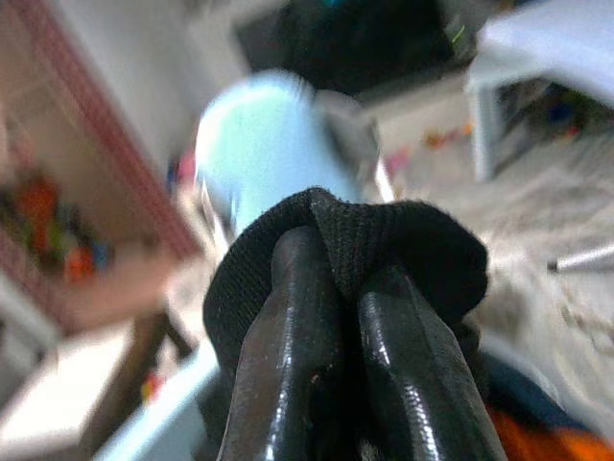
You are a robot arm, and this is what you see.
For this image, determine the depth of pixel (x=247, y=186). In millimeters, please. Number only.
851
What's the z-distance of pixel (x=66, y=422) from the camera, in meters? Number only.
0.777
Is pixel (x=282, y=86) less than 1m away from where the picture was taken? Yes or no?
Yes.
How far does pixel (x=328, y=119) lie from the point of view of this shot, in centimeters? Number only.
88.4
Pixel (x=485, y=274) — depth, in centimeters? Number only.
10.9
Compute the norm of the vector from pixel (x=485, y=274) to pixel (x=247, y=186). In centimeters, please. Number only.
77.2
